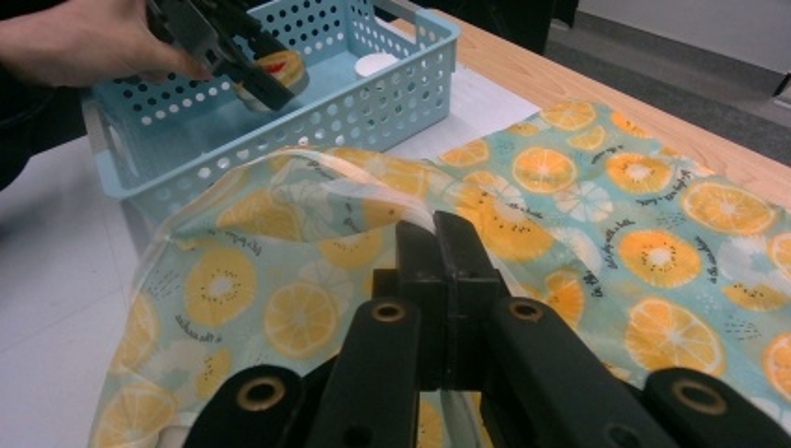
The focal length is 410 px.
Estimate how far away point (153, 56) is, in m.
0.32
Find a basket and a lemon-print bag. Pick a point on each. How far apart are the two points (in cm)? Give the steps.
Basket: pixel (174, 131), depth ≈ 43.7 cm
Lemon-print bag: pixel (627, 238), depth ≈ 27.9 cm
Offset across the image ≈ 41.4 cm
Depth offset = 43.7 − 27.9 = 15.8 cm
Total distance = √(offset across the image² + depth offset²) = √(41.4² + 15.8²) = 44.3 cm
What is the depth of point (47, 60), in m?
0.31
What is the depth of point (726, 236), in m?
0.27
